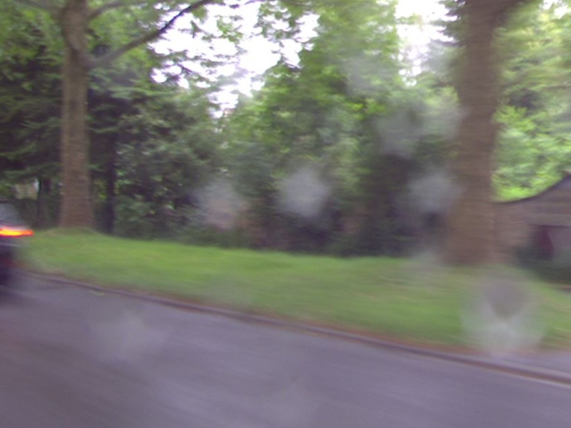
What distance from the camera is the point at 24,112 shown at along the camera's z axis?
33769 mm

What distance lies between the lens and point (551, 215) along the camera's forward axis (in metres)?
15.4

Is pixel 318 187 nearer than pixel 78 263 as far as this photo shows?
No

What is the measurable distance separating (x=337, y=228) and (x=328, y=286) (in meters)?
12.0

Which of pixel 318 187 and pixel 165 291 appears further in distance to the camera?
pixel 318 187

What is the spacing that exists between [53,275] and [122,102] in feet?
78.7

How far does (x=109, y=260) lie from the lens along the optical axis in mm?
14156

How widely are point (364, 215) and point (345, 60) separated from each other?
8349 mm

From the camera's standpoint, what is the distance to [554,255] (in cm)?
1537

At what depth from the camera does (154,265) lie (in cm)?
1299

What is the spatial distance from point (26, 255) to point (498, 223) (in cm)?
635

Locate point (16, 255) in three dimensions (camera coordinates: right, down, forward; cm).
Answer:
(-329, 49, 1000)

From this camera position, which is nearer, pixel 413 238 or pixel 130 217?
pixel 413 238

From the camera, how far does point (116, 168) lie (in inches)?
1267

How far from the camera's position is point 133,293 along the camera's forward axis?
11.1m

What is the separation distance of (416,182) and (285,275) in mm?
8527

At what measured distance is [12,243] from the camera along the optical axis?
399 inches

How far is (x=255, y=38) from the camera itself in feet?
84.0

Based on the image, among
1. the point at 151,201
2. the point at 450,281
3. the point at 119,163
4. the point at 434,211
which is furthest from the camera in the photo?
the point at 151,201

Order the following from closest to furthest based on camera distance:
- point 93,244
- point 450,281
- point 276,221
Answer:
point 450,281 < point 93,244 < point 276,221

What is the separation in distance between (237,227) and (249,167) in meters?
3.08

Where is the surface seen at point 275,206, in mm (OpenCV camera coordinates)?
(-266, -249, 23750)

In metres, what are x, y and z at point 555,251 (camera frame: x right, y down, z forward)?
(5.99, 0.84, 15.43)
